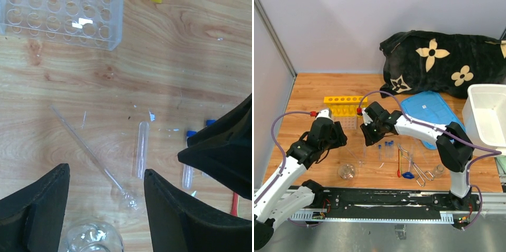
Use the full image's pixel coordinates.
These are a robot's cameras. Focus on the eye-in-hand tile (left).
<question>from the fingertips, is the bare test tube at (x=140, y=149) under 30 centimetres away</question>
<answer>Yes</answer>
